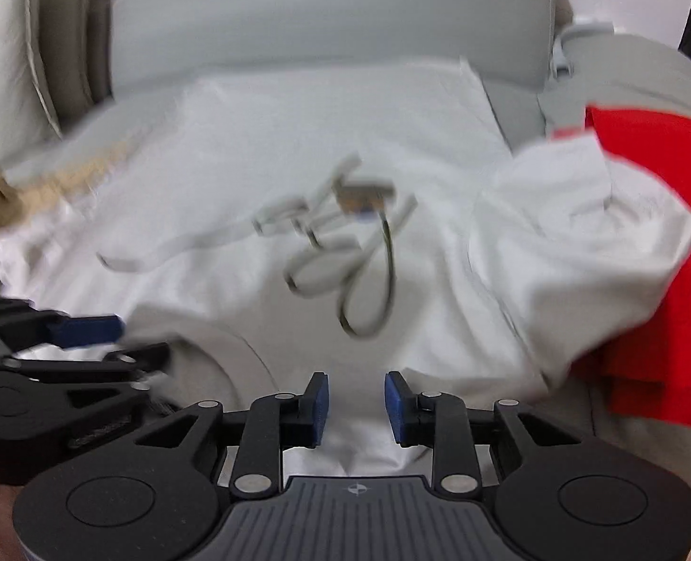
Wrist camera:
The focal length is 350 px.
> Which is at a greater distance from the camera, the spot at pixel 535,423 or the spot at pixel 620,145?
The spot at pixel 620,145
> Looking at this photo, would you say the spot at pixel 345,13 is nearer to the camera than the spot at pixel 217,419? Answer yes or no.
No
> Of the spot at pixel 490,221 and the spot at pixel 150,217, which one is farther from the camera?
The spot at pixel 150,217
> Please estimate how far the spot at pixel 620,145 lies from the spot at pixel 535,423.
276 millimetres
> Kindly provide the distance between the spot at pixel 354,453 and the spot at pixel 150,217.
264 millimetres
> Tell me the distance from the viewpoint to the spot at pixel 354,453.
152 millimetres
